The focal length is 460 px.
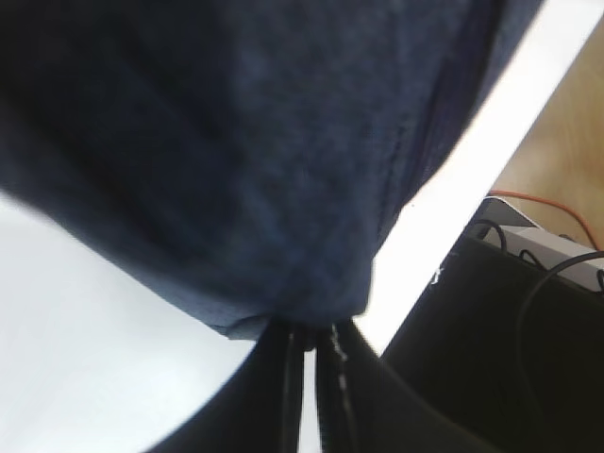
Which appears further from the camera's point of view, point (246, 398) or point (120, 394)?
point (120, 394)

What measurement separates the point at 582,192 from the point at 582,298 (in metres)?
0.522

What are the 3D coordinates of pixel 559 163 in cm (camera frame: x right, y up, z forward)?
(54.9, 10.1, 100.1)

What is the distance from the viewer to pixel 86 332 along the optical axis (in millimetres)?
224

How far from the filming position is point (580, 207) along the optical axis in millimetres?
996

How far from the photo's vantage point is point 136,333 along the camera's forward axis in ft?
0.743

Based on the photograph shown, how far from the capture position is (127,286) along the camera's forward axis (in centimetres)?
22.6

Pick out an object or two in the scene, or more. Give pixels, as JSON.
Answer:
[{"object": "bag", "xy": [246, 142]}]

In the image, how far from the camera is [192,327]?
23.0 cm

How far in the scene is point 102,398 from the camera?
0.224 metres

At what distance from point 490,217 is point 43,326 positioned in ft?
2.593

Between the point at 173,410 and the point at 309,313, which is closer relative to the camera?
the point at 309,313

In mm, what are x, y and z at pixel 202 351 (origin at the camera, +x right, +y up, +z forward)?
(-49, -69, 230)

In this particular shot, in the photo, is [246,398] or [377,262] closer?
[246,398]

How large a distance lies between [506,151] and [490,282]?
45.0 centimetres

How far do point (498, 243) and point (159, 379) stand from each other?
26.56 inches

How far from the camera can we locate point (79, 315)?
0.224 m

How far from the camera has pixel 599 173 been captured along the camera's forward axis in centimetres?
101.0
